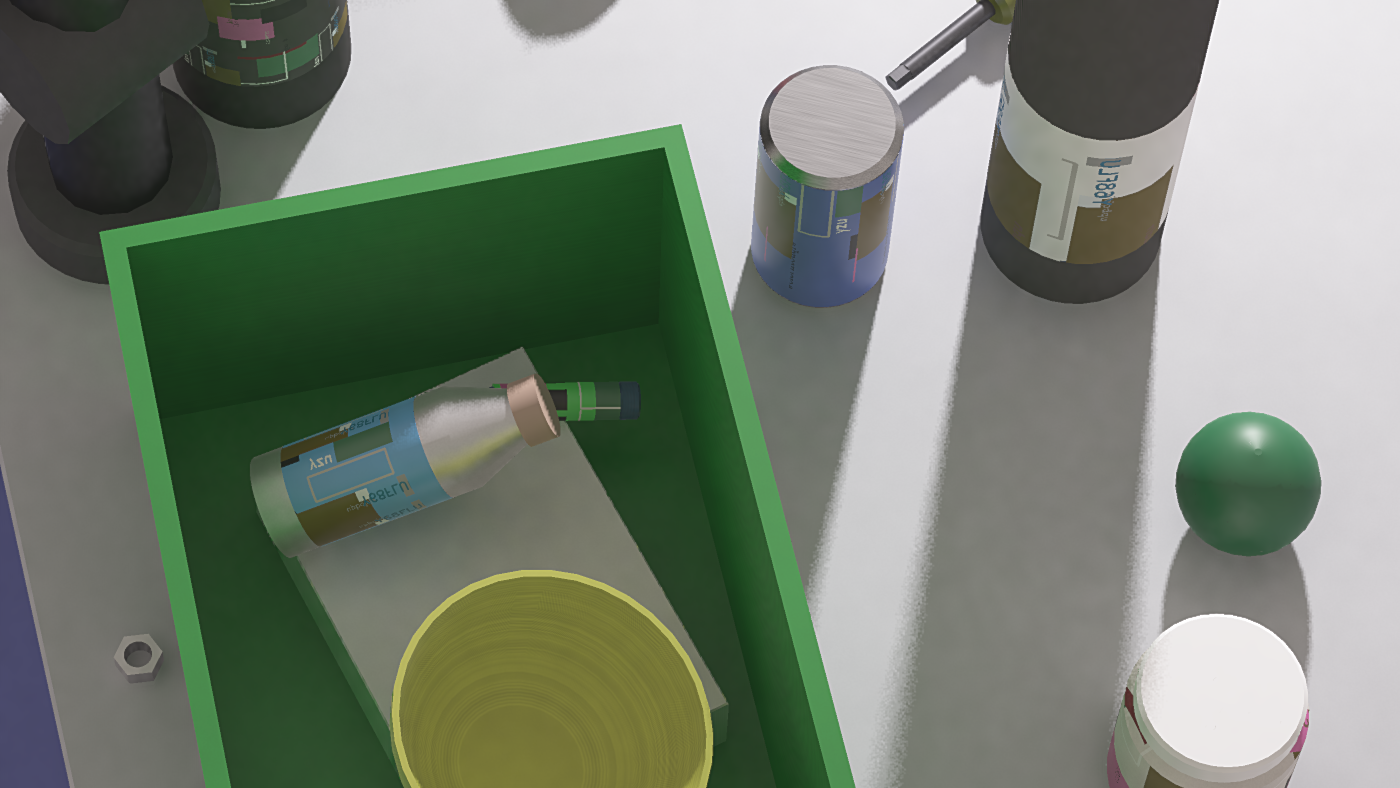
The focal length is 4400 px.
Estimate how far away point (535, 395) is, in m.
1.933
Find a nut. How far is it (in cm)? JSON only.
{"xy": [134, 646], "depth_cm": 200.7}
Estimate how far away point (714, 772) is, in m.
1.989
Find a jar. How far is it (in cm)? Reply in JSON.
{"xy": [1211, 710], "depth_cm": 190.6}
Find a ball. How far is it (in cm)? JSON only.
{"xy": [1248, 483], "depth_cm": 199.4}
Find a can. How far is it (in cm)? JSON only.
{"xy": [826, 185], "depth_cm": 199.4}
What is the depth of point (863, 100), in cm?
201.2
